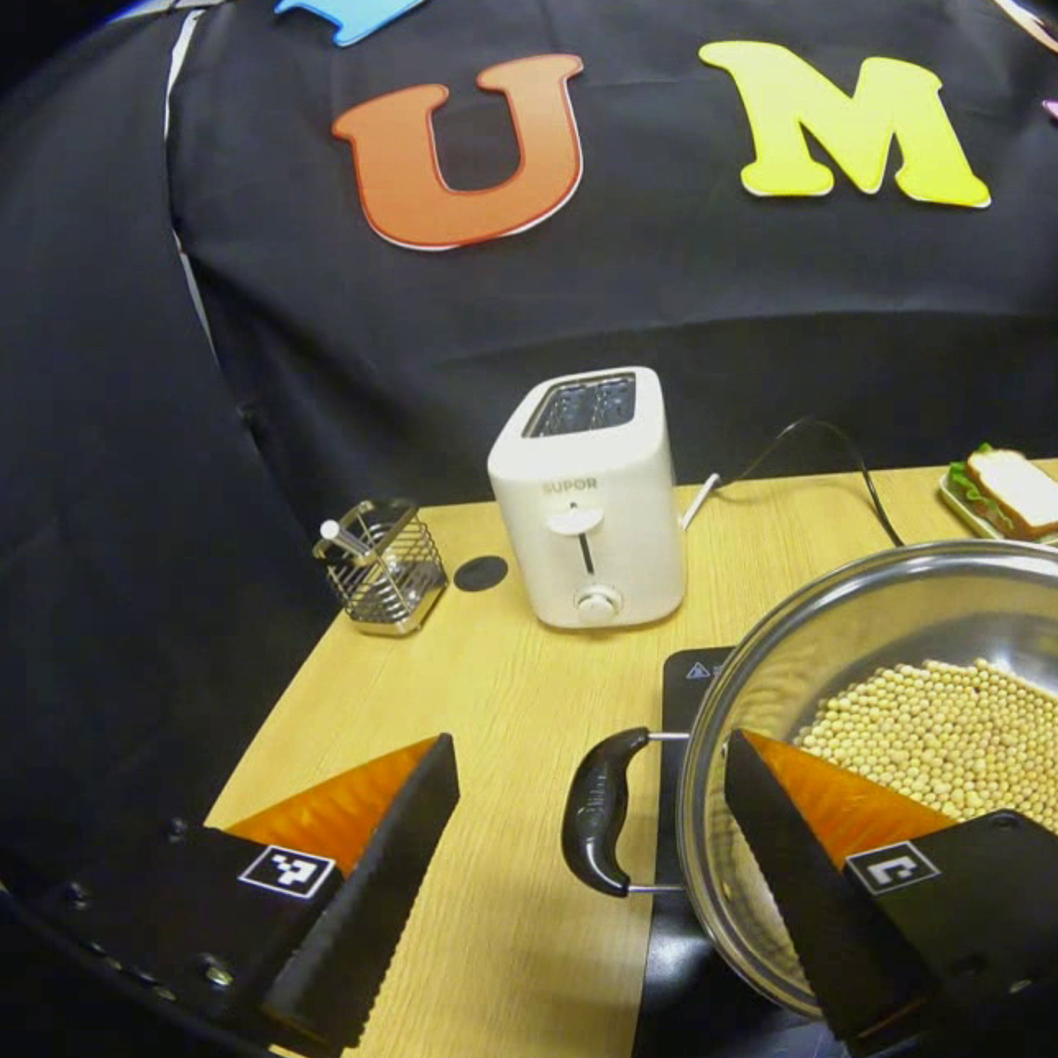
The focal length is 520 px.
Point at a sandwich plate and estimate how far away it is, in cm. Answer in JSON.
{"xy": [958, 503], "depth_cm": 42.8}
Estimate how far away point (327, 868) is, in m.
0.066
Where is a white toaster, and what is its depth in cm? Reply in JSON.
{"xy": [579, 457], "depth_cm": 31.2}
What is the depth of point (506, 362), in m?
0.557
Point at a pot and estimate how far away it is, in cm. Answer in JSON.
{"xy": [1024, 605], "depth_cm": 21.0}
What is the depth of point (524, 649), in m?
0.377
